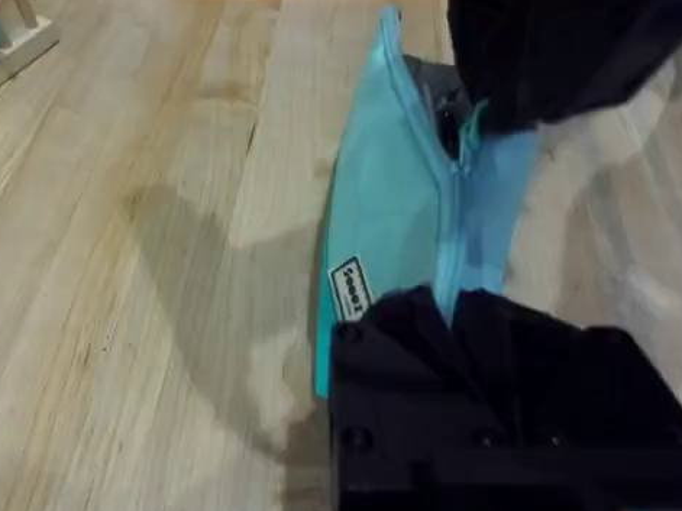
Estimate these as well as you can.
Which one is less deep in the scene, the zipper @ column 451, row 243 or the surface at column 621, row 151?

The zipper @ column 451, row 243.

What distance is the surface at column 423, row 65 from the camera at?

33.0 centimetres.

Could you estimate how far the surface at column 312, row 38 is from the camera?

42.3 centimetres.

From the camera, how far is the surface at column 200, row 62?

39.1 centimetres.

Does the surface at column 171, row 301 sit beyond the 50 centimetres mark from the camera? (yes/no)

No.

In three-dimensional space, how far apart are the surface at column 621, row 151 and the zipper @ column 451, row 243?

25.4 centimetres.

